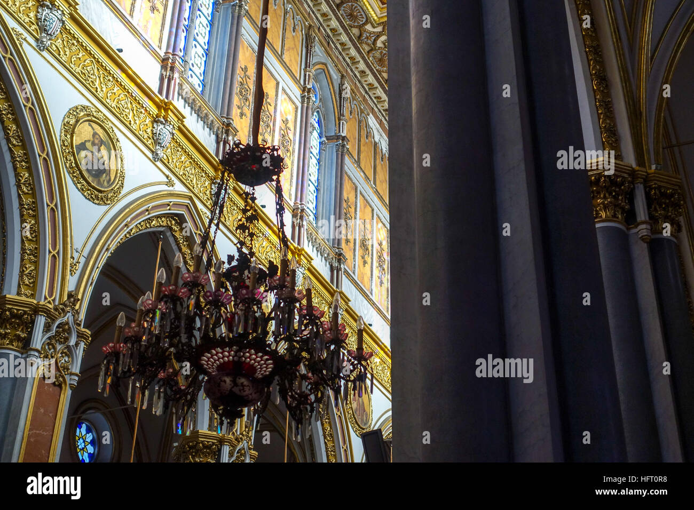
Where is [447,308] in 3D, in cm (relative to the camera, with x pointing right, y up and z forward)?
(32, -17, 247)

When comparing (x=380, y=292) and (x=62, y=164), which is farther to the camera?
(x=380, y=292)

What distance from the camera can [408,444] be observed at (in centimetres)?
248

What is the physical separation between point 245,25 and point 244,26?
74 mm

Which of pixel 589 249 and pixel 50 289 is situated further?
pixel 50 289

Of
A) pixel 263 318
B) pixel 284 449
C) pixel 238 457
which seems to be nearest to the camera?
pixel 263 318

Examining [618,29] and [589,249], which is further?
[618,29]

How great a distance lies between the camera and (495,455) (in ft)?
7.44

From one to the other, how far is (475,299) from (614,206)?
16.4 feet

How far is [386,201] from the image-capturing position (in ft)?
55.7

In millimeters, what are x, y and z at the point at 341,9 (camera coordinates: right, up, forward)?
(-108, 4729, 14898)

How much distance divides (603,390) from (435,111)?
3.78 feet

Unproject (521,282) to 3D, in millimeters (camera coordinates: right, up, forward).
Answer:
(590, -93, 2607)

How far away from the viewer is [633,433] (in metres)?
6.01

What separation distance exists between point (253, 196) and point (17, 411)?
9.99ft

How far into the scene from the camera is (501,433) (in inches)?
91.0

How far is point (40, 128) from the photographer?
7.36 m

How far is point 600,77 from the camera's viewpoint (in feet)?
26.0

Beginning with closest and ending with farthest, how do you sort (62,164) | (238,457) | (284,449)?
(62,164) → (238,457) → (284,449)

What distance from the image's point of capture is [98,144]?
8.22 m

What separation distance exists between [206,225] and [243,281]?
3.20 meters

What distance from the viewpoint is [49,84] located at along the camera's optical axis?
762cm

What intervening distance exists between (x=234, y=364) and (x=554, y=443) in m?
4.25
